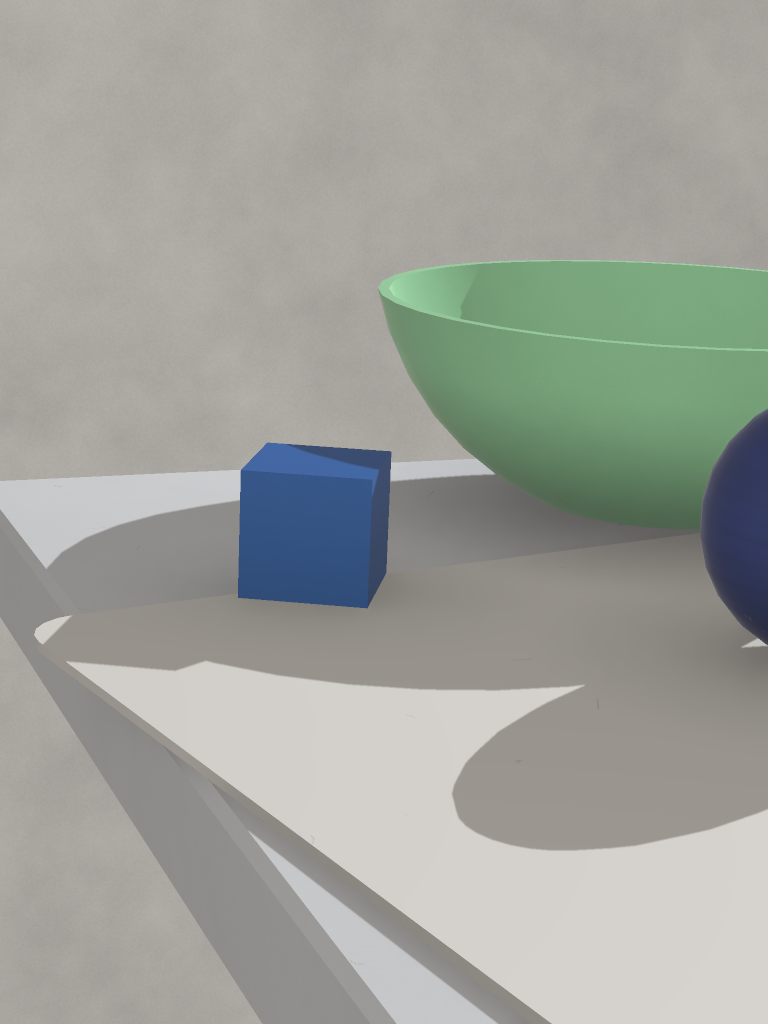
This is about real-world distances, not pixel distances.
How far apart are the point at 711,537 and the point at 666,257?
47.9 cm

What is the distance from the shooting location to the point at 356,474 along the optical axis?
442mm

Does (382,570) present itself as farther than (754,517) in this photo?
Yes

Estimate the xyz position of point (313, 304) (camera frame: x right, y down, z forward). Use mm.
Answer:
(-28, -84, 819)

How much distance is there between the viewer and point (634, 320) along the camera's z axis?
0.616 meters

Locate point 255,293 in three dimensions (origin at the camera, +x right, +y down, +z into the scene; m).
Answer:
(-0.051, -0.087, 0.809)

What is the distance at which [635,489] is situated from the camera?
1.640 ft

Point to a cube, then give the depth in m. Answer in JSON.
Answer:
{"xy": [314, 524], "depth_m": 0.442}

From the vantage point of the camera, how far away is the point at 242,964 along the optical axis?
0.330 m

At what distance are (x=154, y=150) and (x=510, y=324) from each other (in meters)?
0.233

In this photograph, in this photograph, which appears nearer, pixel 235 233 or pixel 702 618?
pixel 702 618

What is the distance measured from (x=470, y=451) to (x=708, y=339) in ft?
0.375

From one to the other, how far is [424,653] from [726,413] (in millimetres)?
107

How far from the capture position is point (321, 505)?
441mm

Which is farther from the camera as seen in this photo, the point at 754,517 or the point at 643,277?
the point at 643,277

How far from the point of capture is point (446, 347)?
1.643ft

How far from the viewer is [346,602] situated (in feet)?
1.460

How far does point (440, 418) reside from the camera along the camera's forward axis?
53.2cm
